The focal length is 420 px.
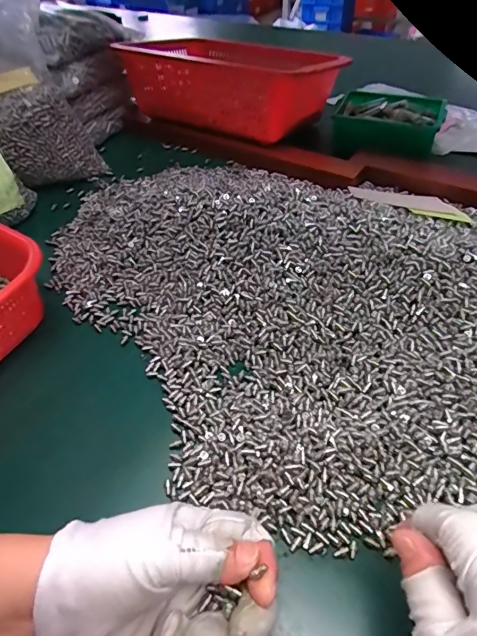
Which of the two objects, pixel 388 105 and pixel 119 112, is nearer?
pixel 388 105

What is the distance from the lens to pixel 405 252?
1.268 feet

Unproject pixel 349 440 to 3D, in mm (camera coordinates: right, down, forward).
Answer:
(78, 87, 297)

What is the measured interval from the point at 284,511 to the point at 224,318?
6.90 inches

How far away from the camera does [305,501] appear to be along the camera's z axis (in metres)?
0.277

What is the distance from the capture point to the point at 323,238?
15.73 inches

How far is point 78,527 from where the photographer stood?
0.713 ft

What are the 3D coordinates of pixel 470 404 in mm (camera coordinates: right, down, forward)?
(177, 66, 319)

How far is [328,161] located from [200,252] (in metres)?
0.246

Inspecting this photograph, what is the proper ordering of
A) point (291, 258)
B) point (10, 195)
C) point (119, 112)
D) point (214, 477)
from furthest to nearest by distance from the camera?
1. point (119, 112)
2. point (10, 195)
3. point (291, 258)
4. point (214, 477)

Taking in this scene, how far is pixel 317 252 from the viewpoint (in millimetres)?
396

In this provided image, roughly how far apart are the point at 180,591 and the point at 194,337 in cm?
19.9

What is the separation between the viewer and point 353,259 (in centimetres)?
39.3

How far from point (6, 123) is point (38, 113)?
0.141ft

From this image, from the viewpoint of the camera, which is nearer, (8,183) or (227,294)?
(227,294)

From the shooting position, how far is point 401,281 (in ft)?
1.252

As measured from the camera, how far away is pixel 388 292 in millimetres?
382

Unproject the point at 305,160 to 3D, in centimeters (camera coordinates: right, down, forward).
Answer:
(8.9, -21.0, 55.5)

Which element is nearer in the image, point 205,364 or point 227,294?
point 205,364

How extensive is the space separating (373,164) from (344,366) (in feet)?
1.078

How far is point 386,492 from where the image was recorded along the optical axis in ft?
0.912

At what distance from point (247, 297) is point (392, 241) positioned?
0.146m

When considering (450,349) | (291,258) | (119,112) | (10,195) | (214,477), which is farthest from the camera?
(119,112)
